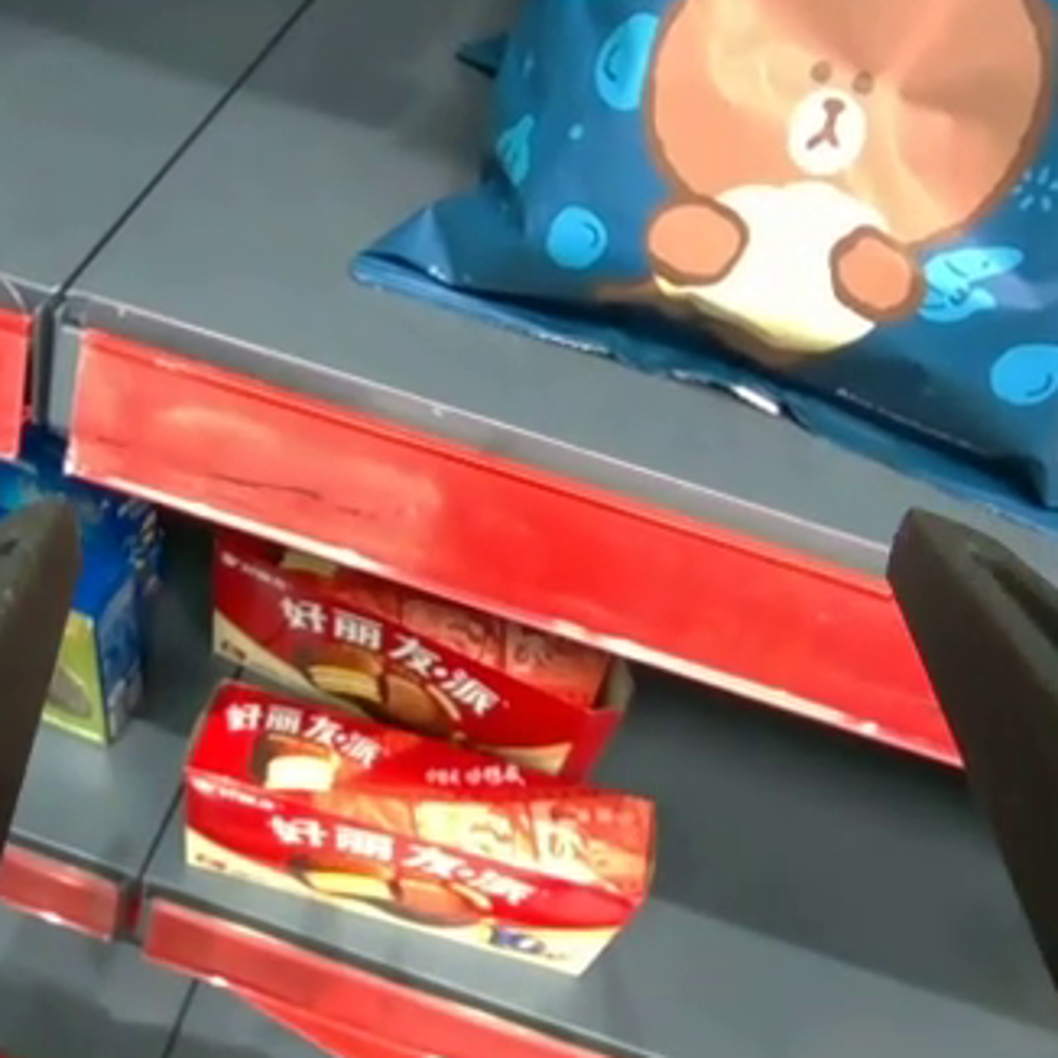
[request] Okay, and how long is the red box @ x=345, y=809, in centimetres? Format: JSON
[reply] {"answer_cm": 23.2}
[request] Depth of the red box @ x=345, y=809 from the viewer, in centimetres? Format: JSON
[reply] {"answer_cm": 52.3}
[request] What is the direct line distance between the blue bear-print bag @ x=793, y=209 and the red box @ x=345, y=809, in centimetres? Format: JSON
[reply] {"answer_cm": 36.3}
